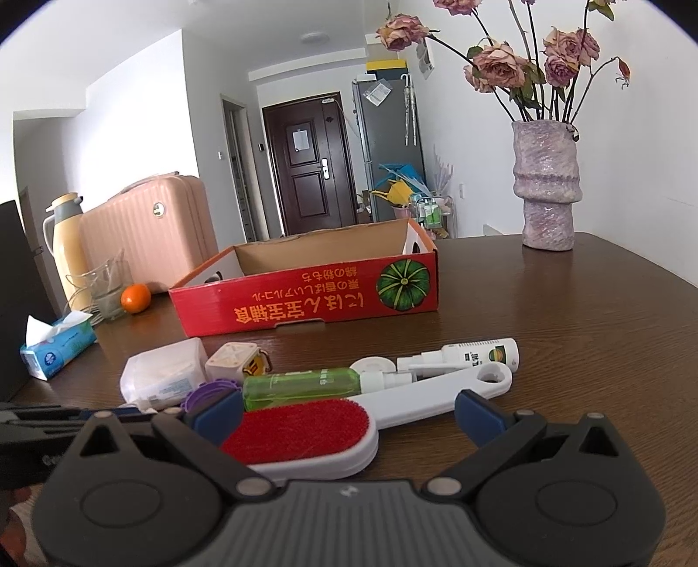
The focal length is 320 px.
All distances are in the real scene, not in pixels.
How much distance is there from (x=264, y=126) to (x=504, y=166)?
4.222 metres

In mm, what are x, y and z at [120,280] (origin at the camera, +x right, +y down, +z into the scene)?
(-482, -75, 554)

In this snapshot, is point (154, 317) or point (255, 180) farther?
point (255, 180)

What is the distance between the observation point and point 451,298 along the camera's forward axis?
0.394 metres

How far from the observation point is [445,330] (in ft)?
1.071

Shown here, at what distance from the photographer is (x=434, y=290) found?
1.156 ft

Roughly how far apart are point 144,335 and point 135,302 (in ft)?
0.443

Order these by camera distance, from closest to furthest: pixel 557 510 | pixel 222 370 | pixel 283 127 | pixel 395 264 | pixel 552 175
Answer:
pixel 557 510 → pixel 222 370 → pixel 395 264 → pixel 552 175 → pixel 283 127

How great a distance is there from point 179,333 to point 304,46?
14.307 ft

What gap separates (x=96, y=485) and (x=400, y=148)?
3201 mm

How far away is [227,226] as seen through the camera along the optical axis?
306.1cm

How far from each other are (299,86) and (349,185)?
5.704 ft

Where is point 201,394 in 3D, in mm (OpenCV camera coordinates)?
(-128, 67, 253)

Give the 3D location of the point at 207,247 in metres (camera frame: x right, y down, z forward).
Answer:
(-0.308, -0.146, 0.641)

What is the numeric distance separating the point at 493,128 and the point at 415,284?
1.204 metres

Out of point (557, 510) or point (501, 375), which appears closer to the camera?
point (557, 510)

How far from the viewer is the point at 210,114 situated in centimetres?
260.3

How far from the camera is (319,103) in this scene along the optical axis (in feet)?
13.094

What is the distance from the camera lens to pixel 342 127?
4156 millimetres

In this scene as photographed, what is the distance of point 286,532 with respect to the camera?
0.043 m

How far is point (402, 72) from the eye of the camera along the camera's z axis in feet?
8.015

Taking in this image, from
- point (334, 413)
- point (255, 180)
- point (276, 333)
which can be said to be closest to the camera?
point (334, 413)

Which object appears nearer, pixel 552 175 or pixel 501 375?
pixel 501 375
